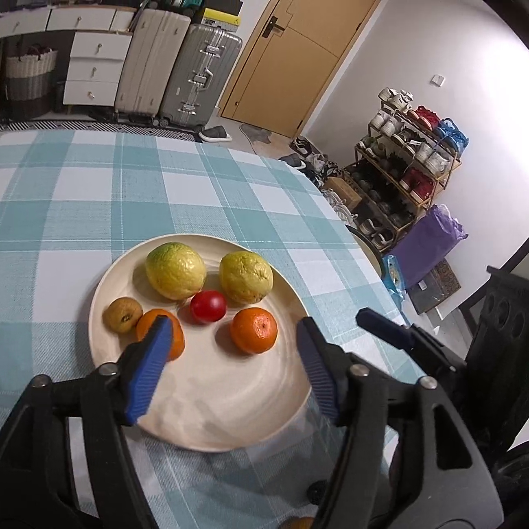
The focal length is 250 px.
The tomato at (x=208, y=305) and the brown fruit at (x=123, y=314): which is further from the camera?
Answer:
the tomato
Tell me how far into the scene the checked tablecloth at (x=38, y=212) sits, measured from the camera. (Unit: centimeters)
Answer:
~24cm
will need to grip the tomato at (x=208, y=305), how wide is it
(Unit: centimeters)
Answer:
~4cm
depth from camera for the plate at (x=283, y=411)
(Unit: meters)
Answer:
~0.20m
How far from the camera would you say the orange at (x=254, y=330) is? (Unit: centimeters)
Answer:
~23cm
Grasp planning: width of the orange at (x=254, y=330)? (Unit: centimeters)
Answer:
~5cm
